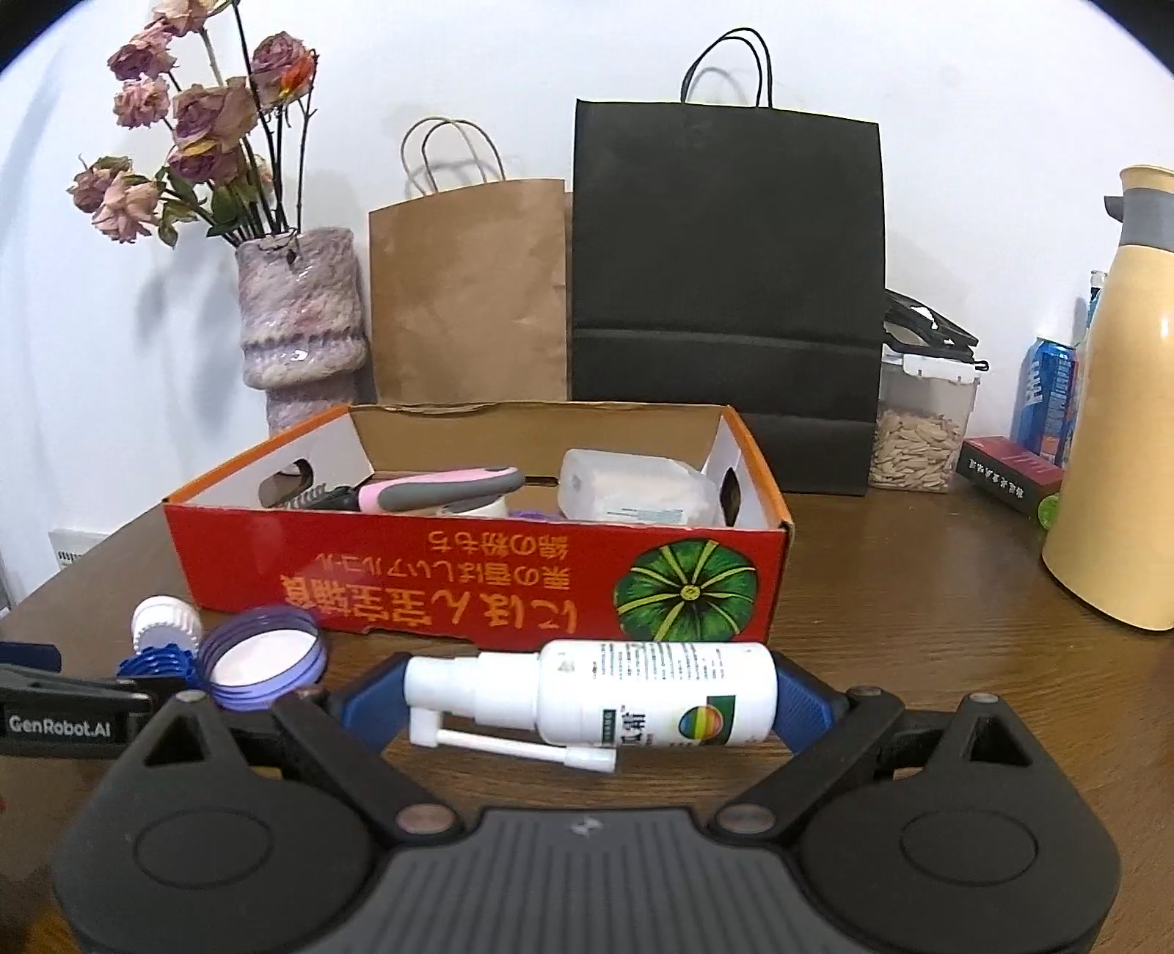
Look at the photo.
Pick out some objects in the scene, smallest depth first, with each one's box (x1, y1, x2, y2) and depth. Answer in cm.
1. white plastic cap: [404, 652, 539, 729]; 12.0 cm
2. white plastic cap: [131, 595, 203, 653]; 20.5 cm
3. purple round lid: [197, 605, 327, 711]; 21.7 cm
4. red cardboard box: [164, 402, 794, 650]; 24.3 cm
5. clear plastic container: [558, 448, 723, 526]; 32.6 cm
6. black paper bag: [571, 28, 886, 494]; 37.8 cm
7. red cardboard box: [956, 437, 1064, 519]; 39.9 cm
8. clear plastic container: [869, 346, 981, 492]; 40.6 cm
9. stone flower vase: [236, 227, 368, 435]; 43.7 cm
10. brown paper bag: [369, 117, 568, 404]; 45.6 cm

